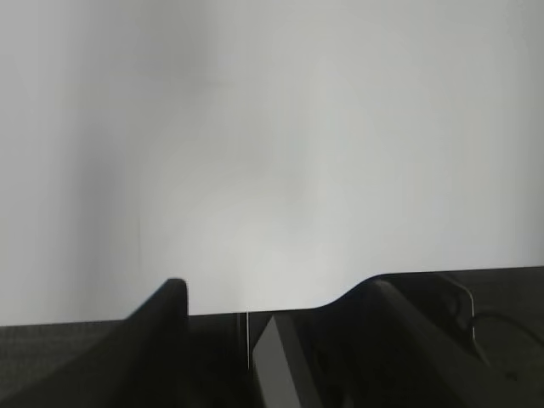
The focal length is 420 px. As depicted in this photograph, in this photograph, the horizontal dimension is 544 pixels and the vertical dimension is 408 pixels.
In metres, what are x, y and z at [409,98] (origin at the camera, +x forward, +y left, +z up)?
(0.343, -0.112, 0.075)

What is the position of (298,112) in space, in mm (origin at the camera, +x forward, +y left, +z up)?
(335, -21, 62)

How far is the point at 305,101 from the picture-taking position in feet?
1.10

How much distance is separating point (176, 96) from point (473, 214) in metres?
0.26

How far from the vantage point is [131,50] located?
32.5 cm

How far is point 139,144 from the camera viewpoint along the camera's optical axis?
12.73 inches

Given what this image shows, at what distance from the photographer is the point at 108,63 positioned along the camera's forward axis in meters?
0.32

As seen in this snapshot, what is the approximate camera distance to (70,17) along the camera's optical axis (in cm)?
32.1

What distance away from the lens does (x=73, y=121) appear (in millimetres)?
320

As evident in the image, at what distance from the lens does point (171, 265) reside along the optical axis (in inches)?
12.68

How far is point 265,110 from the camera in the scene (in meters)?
0.33

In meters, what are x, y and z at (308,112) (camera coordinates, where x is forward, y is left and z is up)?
(0.335, -0.030, 0.062)

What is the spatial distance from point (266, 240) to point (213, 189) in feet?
0.19

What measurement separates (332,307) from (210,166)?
5.80 inches

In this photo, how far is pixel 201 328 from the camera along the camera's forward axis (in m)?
0.32

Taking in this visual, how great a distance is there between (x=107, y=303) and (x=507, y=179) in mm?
332

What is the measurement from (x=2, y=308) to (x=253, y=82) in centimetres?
25.3
